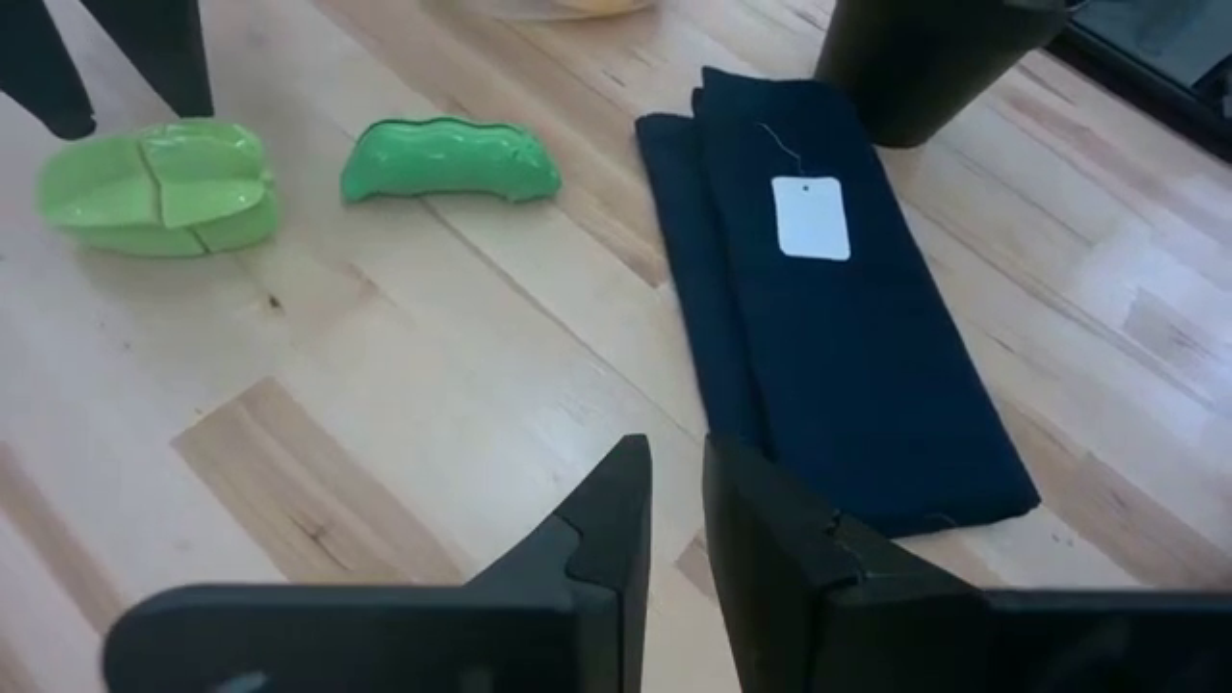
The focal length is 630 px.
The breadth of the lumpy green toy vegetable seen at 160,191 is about 0.04 m.
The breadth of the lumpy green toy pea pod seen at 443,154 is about 0.03 m.
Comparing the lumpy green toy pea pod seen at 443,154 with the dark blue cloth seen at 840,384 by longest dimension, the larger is the dark blue cloth.
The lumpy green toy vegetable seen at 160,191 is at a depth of 0.22 m.
